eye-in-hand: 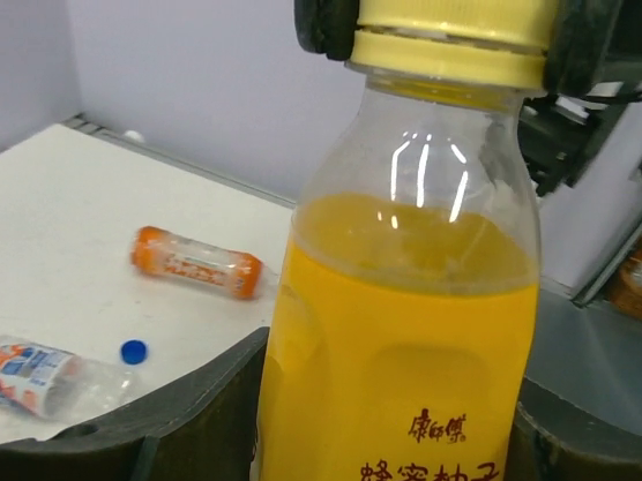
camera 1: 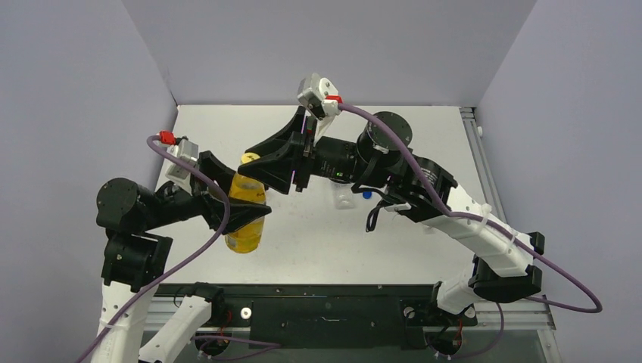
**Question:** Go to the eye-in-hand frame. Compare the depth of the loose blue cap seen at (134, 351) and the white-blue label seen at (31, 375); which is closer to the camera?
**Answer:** white-blue label

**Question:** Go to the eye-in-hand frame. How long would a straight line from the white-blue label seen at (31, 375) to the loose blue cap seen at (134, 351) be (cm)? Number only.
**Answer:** 12.6

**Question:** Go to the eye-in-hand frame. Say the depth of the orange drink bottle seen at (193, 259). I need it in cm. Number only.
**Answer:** 69.5

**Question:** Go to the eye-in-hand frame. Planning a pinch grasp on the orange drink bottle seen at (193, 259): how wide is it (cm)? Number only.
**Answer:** 5.7

